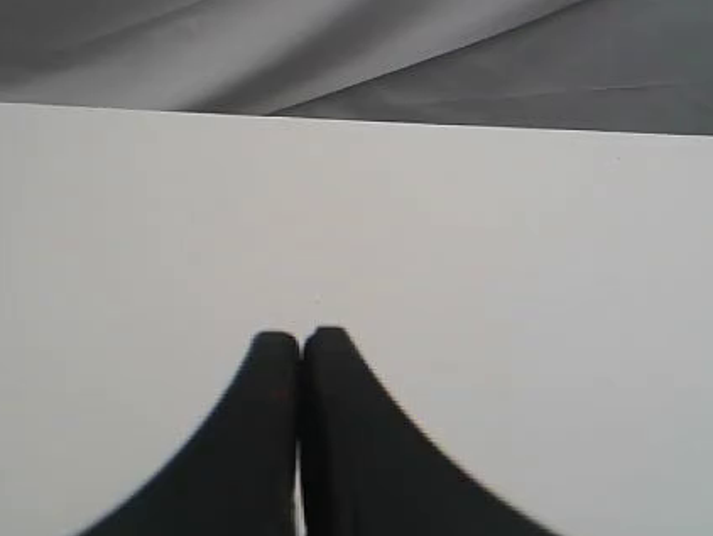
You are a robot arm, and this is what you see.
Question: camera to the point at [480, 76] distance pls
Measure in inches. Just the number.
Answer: 47

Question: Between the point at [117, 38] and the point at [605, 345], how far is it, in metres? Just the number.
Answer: 0.94

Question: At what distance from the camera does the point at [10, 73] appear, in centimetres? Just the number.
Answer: 120

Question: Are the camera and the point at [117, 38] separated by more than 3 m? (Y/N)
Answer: N

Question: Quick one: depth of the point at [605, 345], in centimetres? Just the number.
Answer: 46

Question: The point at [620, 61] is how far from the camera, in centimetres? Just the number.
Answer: 118

